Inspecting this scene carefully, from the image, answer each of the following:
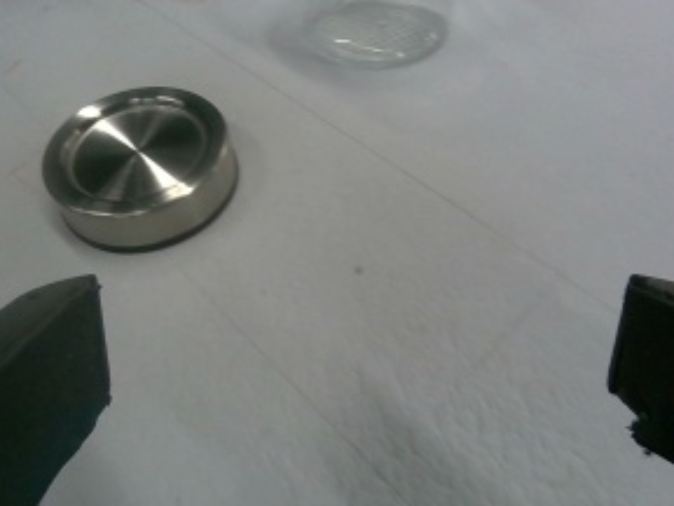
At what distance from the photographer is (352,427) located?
149mm

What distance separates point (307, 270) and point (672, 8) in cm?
25.1

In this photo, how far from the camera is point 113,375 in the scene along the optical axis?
0.158 m

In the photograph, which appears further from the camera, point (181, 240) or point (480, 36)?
point (480, 36)

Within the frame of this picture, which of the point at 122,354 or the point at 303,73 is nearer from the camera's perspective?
the point at 122,354

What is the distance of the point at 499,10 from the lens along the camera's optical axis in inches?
10.99

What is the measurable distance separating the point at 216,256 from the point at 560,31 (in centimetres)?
21.2

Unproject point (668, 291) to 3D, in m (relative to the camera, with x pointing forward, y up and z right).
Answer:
(0.082, -0.006, 0.052)

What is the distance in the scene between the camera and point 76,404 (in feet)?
0.243

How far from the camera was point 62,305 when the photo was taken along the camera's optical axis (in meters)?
0.073

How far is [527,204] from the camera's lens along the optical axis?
0.199m

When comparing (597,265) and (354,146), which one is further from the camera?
(354,146)

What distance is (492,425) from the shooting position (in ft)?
0.491

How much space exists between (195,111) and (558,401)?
166mm

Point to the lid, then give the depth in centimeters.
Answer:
(141,162), 18.9 centimeters

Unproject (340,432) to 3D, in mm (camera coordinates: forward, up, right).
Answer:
(149, -53, 1)

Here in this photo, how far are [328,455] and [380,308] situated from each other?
0.168 ft

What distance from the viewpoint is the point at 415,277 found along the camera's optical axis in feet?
0.590
